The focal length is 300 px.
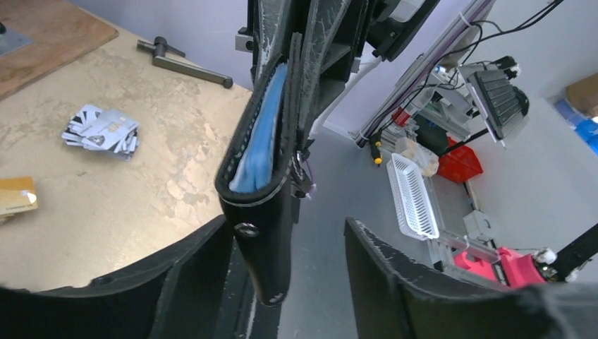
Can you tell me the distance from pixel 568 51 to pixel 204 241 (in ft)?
9.62

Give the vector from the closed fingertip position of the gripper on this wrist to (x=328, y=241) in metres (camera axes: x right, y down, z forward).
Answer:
(0.062, 0.123, 0.499)

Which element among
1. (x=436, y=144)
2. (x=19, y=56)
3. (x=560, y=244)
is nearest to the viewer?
(x=19, y=56)

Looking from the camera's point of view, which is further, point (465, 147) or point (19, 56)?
point (465, 147)

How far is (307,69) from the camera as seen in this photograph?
13.2 centimetres

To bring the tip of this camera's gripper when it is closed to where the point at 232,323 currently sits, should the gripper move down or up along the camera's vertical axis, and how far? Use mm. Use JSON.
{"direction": "down", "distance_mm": 205}

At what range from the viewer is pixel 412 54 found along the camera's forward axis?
762mm

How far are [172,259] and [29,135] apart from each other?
0.57 m

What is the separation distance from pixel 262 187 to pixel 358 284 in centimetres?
5.0

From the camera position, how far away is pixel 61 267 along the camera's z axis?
40.0 cm

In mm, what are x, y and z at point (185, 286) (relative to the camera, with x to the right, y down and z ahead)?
(-34, 32, 85)

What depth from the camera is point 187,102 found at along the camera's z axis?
0.70 metres

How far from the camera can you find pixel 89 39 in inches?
25.65

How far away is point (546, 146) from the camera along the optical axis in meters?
2.45

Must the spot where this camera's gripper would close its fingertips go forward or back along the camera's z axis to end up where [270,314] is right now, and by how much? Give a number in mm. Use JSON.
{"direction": "forward", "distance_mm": 342}

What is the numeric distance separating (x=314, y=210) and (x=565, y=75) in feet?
8.72

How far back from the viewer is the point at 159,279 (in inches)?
2.85

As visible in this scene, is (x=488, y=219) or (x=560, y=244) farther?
(x=488, y=219)

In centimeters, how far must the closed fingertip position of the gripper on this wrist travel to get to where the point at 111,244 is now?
41.5

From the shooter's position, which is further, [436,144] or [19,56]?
[436,144]

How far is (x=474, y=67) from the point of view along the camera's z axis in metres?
0.65

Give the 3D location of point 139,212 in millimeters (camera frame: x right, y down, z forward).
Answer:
(-270, 66, 494)

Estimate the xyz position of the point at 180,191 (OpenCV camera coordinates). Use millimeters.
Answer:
(-226, 34, 553)

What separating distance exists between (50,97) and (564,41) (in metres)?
2.85

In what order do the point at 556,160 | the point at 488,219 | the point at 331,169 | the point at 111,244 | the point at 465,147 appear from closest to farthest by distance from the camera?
the point at 111,244, the point at 331,169, the point at 556,160, the point at 488,219, the point at 465,147

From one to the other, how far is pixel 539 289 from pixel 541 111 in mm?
3293

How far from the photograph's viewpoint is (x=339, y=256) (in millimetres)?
635
